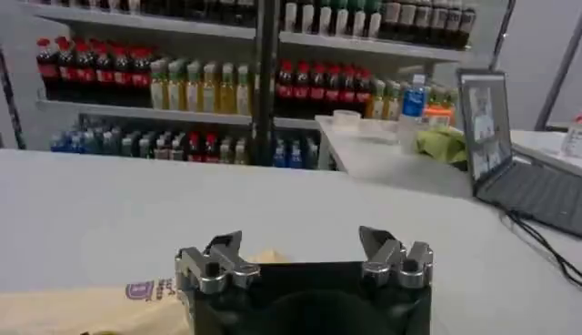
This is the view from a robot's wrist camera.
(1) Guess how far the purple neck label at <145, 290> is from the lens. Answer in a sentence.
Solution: From where the picture was taken, the purple neck label at <145, 290> is about 12 in away.
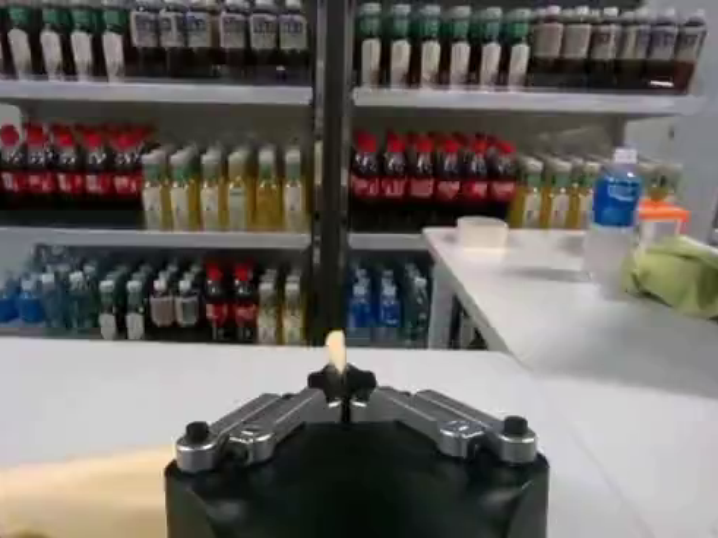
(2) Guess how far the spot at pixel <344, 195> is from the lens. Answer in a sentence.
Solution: From where the picture was taken, the spot at pixel <344, 195> is about 45 in away.
